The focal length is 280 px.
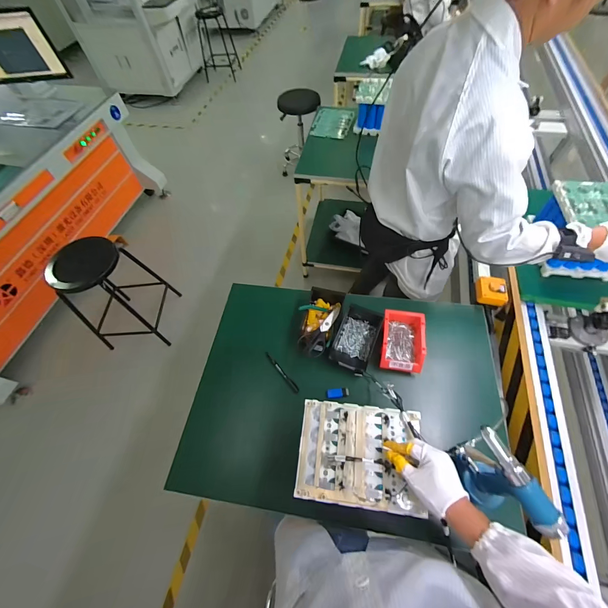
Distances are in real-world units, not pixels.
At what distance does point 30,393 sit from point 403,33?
3.54 metres

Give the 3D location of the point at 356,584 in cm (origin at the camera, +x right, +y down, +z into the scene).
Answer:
(6.7, 36.1, 36.5)

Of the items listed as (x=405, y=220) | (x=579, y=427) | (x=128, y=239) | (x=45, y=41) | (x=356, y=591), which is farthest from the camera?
(x=128, y=239)

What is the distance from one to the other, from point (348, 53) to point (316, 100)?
1.289ft

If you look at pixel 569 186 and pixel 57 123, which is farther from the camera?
pixel 57 123

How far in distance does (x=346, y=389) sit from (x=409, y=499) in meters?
0.29

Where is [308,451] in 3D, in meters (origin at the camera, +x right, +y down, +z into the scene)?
(0.010, 0.297, 0.574)

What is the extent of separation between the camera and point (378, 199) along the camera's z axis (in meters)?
0.91

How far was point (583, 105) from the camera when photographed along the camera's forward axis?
4.978 ft

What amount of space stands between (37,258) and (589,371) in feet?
9.08

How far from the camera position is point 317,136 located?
1.44 meters

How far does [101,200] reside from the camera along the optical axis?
6.450 ft

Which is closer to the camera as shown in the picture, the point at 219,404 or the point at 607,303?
the point at 219,404

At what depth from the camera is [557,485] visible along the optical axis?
64.3 cm

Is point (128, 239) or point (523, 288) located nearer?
point (523, 288)

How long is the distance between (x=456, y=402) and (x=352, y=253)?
139.4 cm

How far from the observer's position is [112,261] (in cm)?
149.4

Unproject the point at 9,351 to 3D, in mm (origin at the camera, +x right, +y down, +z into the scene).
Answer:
(-2021, 323, 1950)

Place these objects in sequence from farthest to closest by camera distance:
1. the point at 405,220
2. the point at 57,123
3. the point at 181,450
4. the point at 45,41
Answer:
the point at 57,123, the point at 45,41, the point at 405,220, the point at 181,450

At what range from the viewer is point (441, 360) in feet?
2.84

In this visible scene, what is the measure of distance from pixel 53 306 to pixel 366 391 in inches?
87.24

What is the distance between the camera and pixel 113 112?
1.81 m

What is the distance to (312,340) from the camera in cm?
81.3
